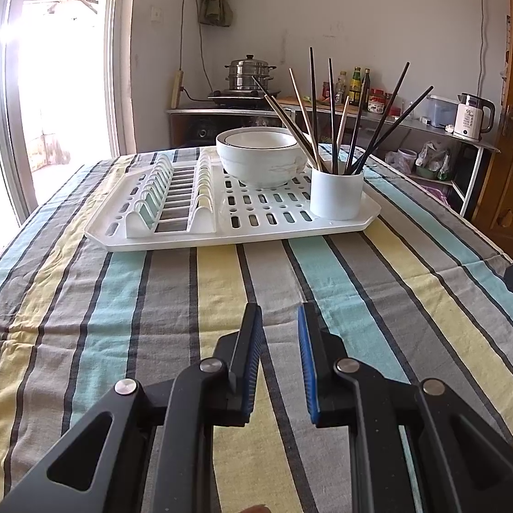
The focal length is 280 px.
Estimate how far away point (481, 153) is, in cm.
113.4
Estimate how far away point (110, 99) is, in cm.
112.2
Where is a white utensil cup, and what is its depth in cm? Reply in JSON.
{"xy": [335, 194], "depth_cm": 33.6}
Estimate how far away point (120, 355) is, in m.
0.179
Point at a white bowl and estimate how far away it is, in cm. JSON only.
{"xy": [261, 157], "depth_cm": 37.7}
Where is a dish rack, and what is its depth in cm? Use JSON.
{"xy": [167, 204], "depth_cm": 38.3}
